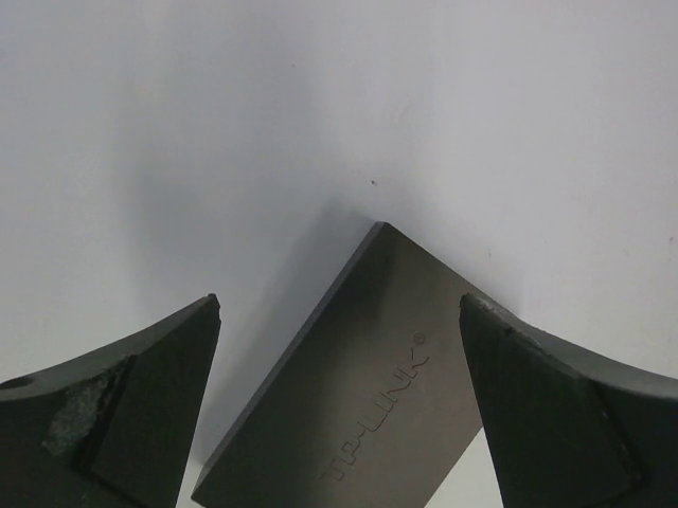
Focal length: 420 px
- camera range to point column 314, row 322: 19.0 centimeters
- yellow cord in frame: NO
- switch (x, y): column 371, row 402
